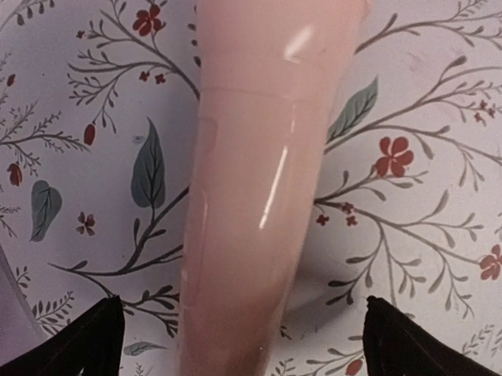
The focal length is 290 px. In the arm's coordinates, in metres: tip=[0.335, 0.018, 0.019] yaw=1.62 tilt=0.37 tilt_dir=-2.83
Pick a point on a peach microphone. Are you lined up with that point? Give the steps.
Peach microphone: at (235, 279)
Spot straight below the gripper: (241, 318)
Offset right in the image ≈ 0.000 m
Offset up in the image ≈ 0.025 m
Image right, in the arm's axes = (cos(yaw), sin(yaw)) = (cos(1.62), sin(1.62)) = (-0.049, 0.999)
Image up, in the arm's axes = (-sin(yaw), cos(yaw)) = (-0.999, -0.049)
Move = offset right × image right + offset up × image up = 0.000 × (-0.049, 0.999) + 0.025 × (-0.999, -0.049) = (-0.025, -0.001) m
Target = tip + move = (0.335, 0.018) + (-0.025, -0.001) = (0.310, 0.017) m
Distance to move = √((-0.025)² + (-0.001)²) = 0.025 m
Lined up (within 0.02 m)? 0.025 ≥ 0.02, so no
